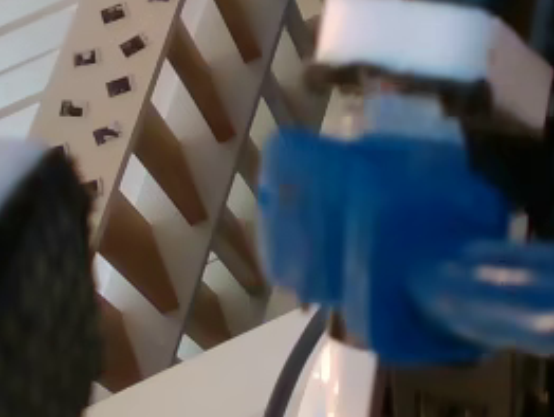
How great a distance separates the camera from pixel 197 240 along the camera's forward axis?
5.112m

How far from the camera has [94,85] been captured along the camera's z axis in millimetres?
4189

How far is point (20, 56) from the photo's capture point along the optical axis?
170.15 inches

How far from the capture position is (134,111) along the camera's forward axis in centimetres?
416.1

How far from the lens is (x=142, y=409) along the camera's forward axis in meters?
1.503

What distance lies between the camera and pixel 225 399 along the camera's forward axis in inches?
59.06
